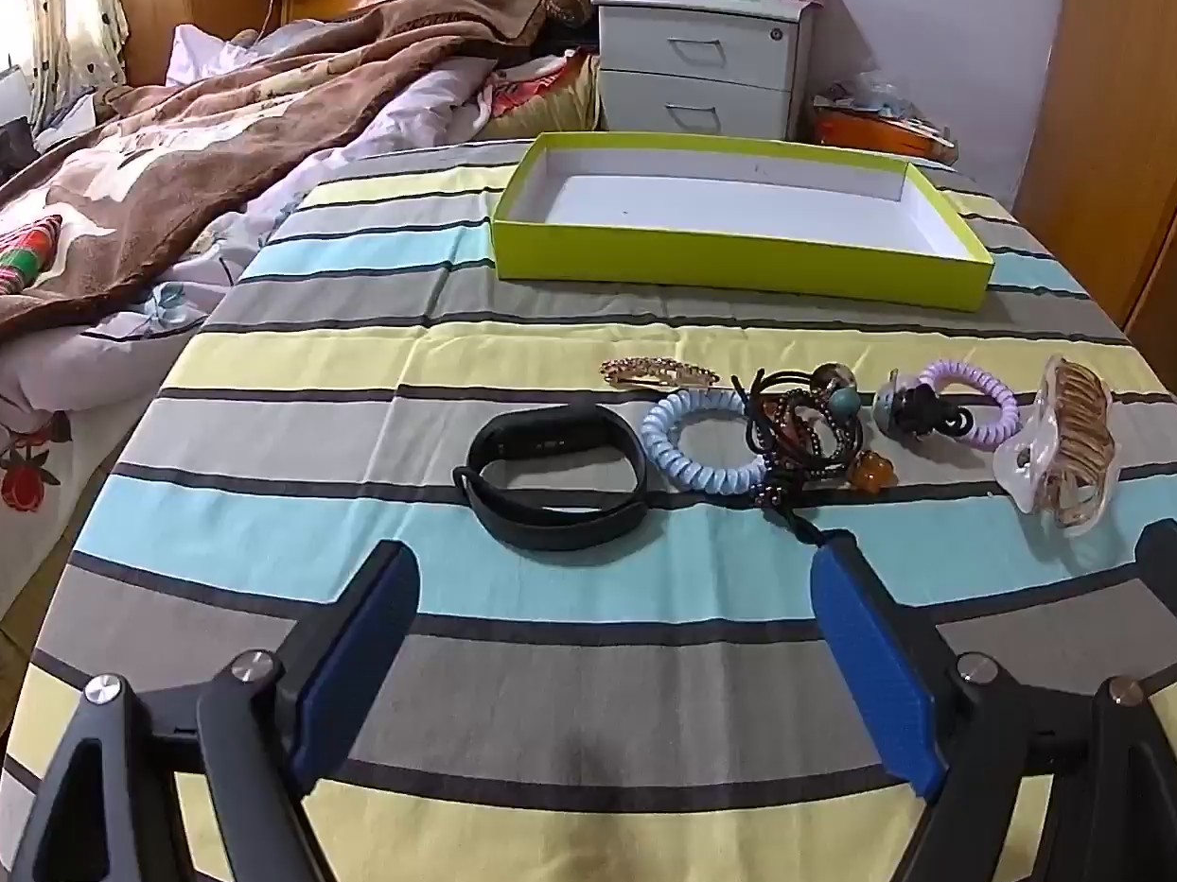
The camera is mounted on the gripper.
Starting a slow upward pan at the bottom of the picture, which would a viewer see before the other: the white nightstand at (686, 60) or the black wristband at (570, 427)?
The black wristband.

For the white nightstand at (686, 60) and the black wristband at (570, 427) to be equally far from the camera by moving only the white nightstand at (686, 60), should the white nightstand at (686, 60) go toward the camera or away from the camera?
Toward the camera.

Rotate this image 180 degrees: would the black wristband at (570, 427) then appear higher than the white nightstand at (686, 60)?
Yes.

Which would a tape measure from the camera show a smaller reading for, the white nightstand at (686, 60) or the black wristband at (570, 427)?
The black wristband.

